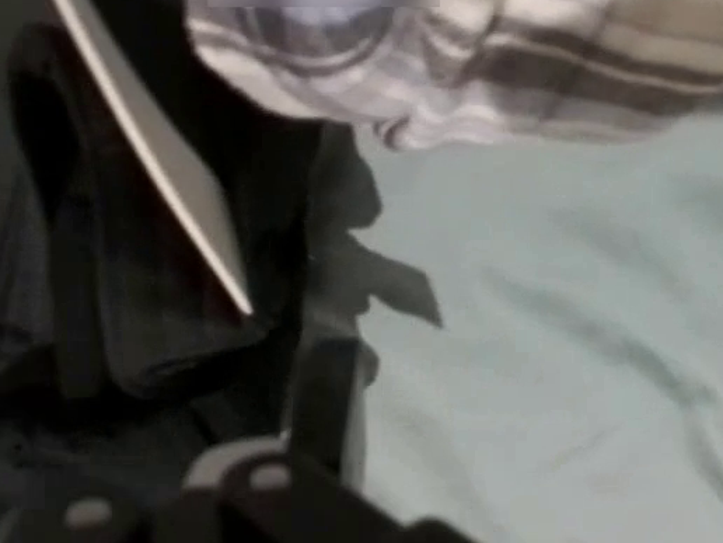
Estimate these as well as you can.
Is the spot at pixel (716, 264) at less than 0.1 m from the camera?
no
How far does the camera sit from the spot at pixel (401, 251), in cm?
It's about 28.8 cm away.
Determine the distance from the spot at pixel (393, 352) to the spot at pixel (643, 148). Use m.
About 0.103 m.
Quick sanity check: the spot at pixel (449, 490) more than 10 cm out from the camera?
yes
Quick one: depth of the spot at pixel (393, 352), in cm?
Maybe 30.8 cm.
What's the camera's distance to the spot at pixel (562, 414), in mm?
Maybe 291 mm.
